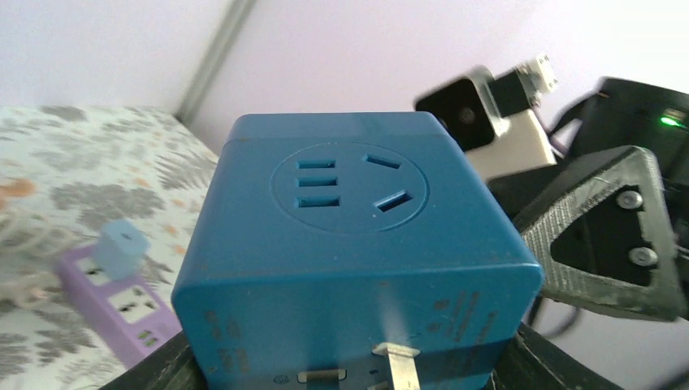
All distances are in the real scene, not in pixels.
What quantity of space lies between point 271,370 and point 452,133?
17.1cm

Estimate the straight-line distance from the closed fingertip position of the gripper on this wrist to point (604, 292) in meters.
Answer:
0.09

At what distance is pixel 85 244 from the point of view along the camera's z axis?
38.0 centimetres

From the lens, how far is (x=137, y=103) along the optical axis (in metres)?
0.65

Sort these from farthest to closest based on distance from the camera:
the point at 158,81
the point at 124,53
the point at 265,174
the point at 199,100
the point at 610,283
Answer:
the point at 199,100 → the point at 158,81 → the point at 124,53 → the point at 610,283 → the point at 265,174

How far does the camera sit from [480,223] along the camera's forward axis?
2.40 inches

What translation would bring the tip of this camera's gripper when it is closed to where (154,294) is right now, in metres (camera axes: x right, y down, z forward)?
(-0.197, 0.068, 0.261)

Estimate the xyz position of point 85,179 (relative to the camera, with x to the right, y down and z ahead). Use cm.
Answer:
(-33.9, -1.8, 45.4)

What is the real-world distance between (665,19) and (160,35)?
30.07 inches

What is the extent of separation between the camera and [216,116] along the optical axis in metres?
0.74

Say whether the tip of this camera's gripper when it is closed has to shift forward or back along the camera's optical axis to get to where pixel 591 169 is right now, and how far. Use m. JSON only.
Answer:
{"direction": "forward", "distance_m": 0.032}

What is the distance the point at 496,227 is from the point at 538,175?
12.2 cm

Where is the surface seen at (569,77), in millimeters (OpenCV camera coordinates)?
(347, -180, 539)

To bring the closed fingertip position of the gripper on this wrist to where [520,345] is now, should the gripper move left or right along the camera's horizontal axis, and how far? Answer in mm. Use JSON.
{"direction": "right", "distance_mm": 30}

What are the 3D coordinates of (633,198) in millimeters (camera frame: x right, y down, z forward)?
(106, 2, 129)

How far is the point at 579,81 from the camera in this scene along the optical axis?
537mm

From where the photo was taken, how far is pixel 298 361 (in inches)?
2.49

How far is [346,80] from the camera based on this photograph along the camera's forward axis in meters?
0.65

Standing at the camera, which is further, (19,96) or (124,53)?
(124,53)

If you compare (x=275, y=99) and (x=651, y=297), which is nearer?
(x=651, y=297)

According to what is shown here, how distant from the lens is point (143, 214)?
1.536ft

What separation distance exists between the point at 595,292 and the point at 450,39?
554 millimetres

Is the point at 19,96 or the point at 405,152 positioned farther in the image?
the point at 19,96

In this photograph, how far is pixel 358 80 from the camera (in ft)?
2.09

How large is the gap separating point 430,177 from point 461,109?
5.38 inches

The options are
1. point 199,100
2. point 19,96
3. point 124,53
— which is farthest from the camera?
point 199,100

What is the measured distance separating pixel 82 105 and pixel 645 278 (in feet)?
2.32
